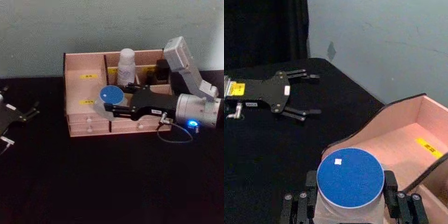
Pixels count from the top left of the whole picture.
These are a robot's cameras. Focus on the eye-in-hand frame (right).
Is the tiered storage box at pixel (407, 138) at less than 7 in from the camera? Answer yes or no. No.
Is the blue lid at pixel (348, 178) at less than 13 in from the camera? Answer yes or no. Yes.
Is point (402, 206) at less than 8.2 in from the camera? Answer yes or no. Yes.
Is point (410, 41) at less than 10 in from the camera? Answer yes or no. No.
Is point (351, 189) at less than 10 in from the camera? Answer yes or no. Yes.
